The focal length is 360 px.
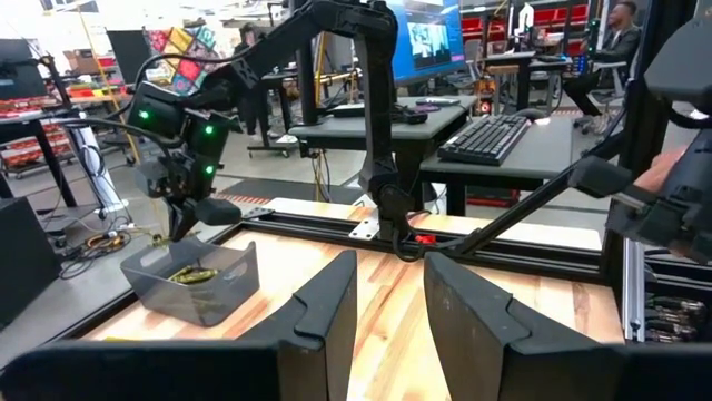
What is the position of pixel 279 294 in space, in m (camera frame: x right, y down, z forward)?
(-0.132, 0.152, 0.601)

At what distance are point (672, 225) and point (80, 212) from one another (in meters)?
3.951

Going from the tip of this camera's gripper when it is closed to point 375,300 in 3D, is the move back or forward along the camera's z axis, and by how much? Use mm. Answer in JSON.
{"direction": "forward", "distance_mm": 455}

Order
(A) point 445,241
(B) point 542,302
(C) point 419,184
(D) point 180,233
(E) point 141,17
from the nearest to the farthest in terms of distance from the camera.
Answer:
(B) point 542,302 → (D) point 180,233 → (A) point 445,241 → (C) point 419,184 → (E) point 141,17

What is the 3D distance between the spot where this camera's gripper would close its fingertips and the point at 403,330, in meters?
0.424

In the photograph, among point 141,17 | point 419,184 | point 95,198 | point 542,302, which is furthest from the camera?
point 141,17

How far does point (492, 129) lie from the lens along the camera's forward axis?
3.553 ft

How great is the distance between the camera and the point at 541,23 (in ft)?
13.924

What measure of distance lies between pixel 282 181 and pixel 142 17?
330.7cm

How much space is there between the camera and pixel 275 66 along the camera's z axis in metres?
0.529

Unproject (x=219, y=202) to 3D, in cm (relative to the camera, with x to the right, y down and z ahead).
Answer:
(-20.9, -0.2, 54.0)

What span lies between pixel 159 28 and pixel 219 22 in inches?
33.15

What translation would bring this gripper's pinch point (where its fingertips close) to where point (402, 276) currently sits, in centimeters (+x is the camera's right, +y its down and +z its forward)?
(6.3, 10.5, 50.4)

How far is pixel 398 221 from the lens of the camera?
0.671 metres

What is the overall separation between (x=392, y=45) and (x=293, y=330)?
0.571 m

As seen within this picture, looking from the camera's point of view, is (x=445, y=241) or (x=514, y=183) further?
(x=514, y=183)

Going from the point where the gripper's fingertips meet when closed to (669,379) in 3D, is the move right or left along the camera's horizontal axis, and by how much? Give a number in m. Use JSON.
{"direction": "right", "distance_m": 0.021}

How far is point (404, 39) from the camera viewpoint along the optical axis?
0.996 meters

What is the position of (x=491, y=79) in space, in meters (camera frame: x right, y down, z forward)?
(1.419, -1.332, 3.856)

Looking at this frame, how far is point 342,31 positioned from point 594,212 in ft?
8.184

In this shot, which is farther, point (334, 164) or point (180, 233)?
point (334, 164)

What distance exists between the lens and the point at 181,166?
0.513m

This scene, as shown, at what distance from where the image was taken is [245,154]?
4.810 metres

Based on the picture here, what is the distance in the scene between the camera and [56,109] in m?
2.845

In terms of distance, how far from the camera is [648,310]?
1.743ft

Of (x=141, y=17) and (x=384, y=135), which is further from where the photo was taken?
(x=141, y=17)

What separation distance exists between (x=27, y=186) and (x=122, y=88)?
147.9 cm
